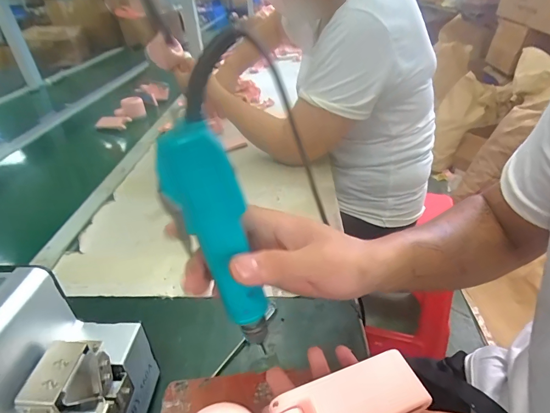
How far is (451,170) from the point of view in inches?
79.49

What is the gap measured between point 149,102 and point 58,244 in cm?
69.9

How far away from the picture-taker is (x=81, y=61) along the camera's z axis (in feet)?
6.123

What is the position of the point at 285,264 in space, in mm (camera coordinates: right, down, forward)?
(7, 40, 228)

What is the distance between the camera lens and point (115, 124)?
0.906 meters

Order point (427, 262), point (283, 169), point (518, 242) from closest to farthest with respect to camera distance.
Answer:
1. point (427, 262)
2. point (518, 242)
3. point (283, 169)

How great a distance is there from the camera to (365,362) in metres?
0.241

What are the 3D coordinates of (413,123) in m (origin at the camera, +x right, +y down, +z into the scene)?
(0.270, -0.162, 0.658)

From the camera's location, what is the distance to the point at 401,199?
2.351 ft

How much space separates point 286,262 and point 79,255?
38.0 cm

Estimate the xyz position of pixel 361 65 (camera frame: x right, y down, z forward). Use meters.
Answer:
(0.135, -0.220, 0.526)

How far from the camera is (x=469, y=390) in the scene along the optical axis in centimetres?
39.7

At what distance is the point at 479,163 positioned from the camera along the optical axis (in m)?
1.587

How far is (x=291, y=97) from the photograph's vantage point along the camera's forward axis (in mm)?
1641

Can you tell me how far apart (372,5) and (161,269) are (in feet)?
1.591

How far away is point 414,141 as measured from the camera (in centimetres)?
67.7

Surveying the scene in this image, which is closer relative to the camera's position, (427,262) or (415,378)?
(415,378)

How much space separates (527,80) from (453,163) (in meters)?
0.559

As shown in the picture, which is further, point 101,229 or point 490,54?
point 490,54

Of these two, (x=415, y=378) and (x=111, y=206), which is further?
(x=111, y=206)

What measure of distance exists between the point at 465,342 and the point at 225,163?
118.7 centimetres

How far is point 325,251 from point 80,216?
48.7 centimetres

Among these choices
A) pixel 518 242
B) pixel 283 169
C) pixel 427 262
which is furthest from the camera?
pixel 283 169
